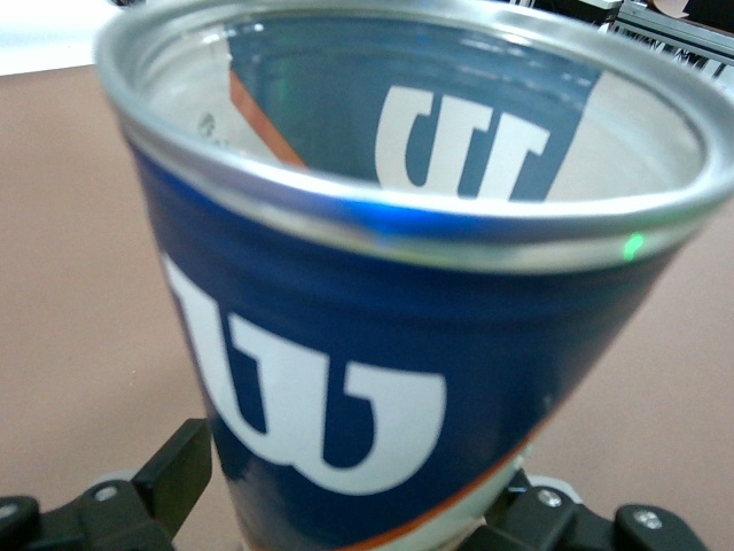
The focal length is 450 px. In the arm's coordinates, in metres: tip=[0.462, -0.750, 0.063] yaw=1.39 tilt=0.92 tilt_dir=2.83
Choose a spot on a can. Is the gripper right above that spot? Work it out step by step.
Can: at (344, 288)
Where the gripper would land: (327, 512)
Gap right in the picture: about -0.011 m (as if seen from straight overhead; perspective puts the point's pixel right of the landing spot)
Gap up in the picture: about -0.025 m (as if seen from straight overhead; perspective puts the point's pixel above the landing spot)
Picture right, in the arm's axes = (cos(yaw), sin(yaw)) = (cos(1.39), sin(1.39)) = (0.180, 0.984)
Picture up, in the arm's axes = (-sin(yaw), cos(yaw)) = (-0.984, 0.180)
Move = gap right * picture right + gap up * picture up = -0.011 * (0.180, 0.984) + (-0.025) * (-0.984, 0.180) = (0.023, -0.015) m
Target = tip + move = (0.462, -0.750) + (0.023, -0.015) = (0.485, -0.765) m
Distance to move = sqrt(0.023^2 + (-0.015)^2) = 0.027 m
Lined up (within 0.02 m)? 0.027 >= 0.02, so no
